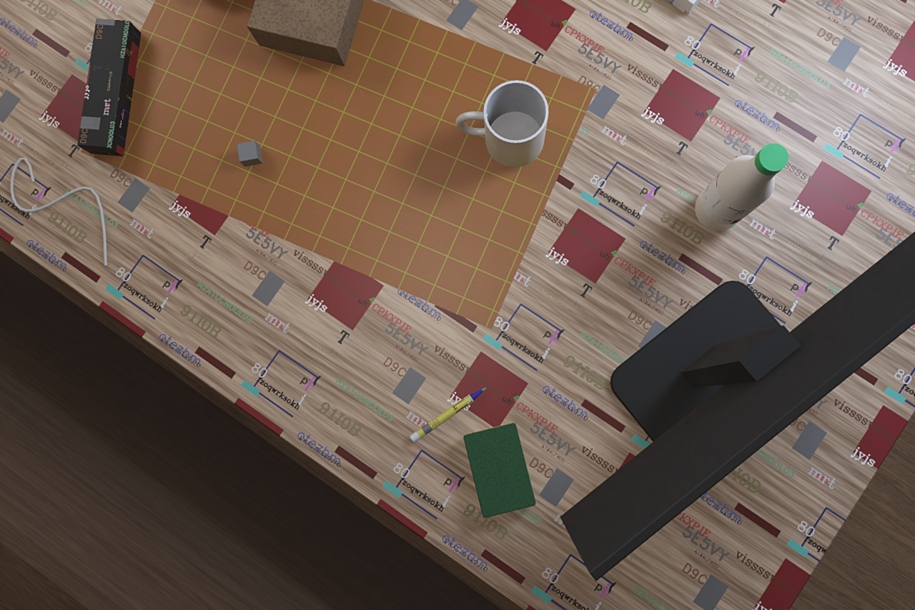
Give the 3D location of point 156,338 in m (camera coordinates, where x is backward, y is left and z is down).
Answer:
(-1.134, 0.399, 0.045)

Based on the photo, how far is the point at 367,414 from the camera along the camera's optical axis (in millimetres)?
1107

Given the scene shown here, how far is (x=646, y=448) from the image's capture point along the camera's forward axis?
0.928 meters

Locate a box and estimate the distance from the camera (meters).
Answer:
(109, 87), 1.138 meters

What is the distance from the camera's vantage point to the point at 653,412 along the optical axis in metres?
1.079

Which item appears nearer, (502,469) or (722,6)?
(502,469)

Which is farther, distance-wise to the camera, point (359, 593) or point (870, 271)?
point (359, 593)

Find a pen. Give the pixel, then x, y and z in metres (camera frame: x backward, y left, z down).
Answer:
[444, 416], at (-1.091, 0.016, 0.142)

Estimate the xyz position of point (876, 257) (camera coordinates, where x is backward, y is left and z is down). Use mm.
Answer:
(-1097, -538, -61)

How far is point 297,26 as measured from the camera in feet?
3.645

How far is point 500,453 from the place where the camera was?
3.494 ft

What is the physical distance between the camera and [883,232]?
110.1 cm

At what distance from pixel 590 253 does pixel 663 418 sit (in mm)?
231

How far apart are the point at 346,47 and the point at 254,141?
0.581 feet

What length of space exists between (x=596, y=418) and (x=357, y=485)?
319 mm

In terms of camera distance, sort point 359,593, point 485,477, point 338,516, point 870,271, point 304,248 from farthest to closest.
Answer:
point 338,516, point 359,593, point 304,248, point 485,477, point 870,271

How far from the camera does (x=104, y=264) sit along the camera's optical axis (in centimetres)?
114.5

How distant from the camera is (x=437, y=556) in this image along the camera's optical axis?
1918 mm

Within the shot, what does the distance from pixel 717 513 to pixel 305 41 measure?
800 millimetres
